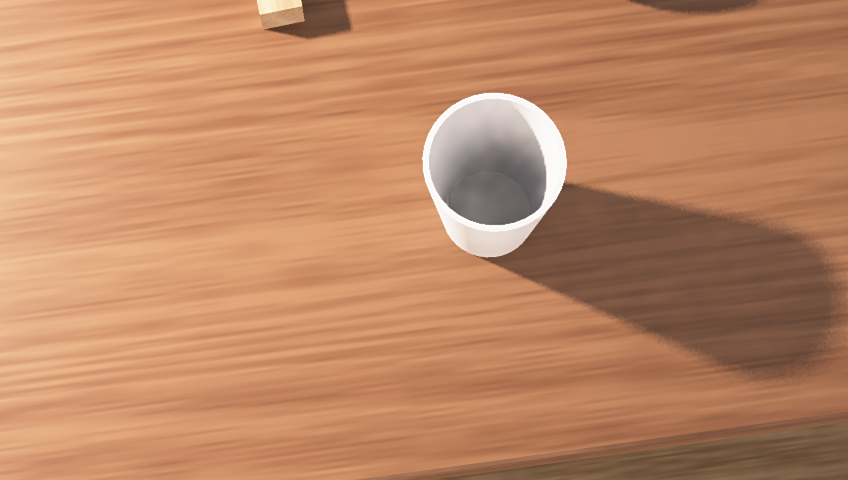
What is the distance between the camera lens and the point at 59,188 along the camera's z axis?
117.8 cm

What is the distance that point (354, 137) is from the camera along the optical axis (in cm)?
118.5

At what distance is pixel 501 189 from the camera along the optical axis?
46.21 inches

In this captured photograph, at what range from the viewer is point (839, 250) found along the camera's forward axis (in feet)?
3.838

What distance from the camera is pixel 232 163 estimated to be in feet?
3.876

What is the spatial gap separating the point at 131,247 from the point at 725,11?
0.355 meters

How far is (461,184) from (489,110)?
0.085m

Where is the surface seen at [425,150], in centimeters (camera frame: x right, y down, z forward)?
(0.1, -4.5, 107.8)

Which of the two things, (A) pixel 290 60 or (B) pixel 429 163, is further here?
(A) pixel 290 60

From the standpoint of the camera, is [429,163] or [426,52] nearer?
[429,163]

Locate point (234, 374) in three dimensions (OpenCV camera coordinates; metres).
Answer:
(-0.102, 0.072, 1.153)

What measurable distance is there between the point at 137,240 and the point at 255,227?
0.212ft

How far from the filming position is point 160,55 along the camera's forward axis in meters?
1.196

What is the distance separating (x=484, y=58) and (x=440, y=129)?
0.122m

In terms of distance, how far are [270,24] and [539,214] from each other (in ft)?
0.714

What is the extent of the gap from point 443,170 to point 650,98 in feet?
0.447

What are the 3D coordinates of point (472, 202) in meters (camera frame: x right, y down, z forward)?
(0.026, -0.020, 1.172)

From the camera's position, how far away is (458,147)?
112.9 centimetres

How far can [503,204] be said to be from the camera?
117.2 cm

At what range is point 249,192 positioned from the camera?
1.177 meters

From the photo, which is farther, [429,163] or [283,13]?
[283,13]
